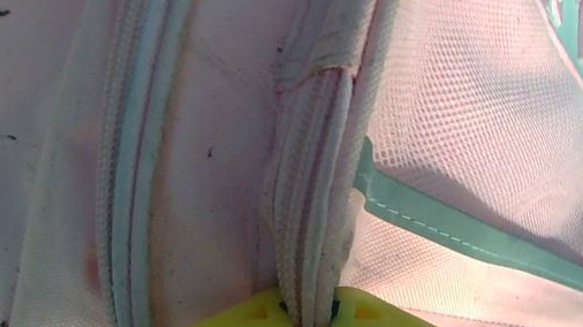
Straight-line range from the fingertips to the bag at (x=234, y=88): 5 cm.
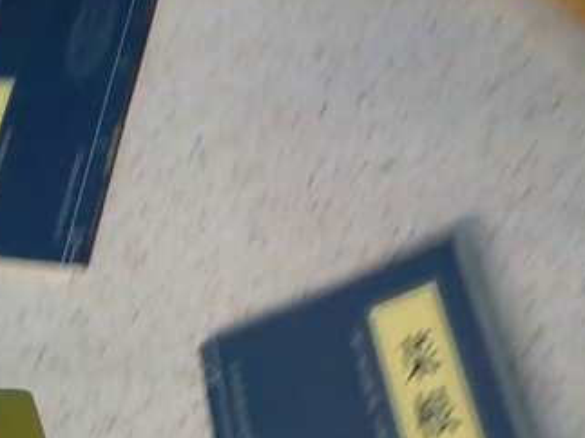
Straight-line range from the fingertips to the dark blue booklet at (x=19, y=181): 37 cm.
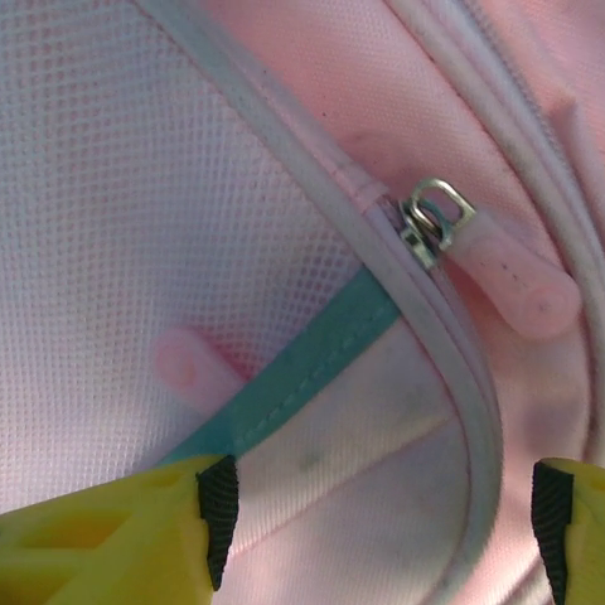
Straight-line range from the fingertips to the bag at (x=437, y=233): 5 cm.
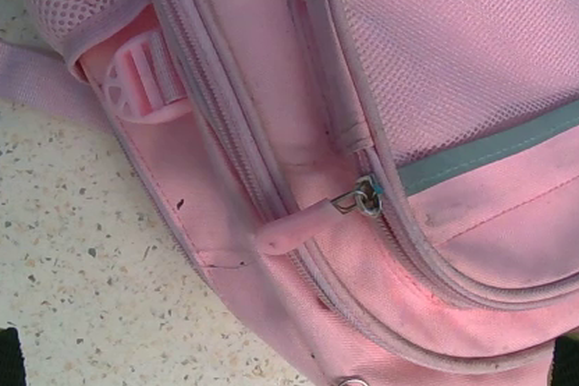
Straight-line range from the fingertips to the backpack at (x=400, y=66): 12 cm.
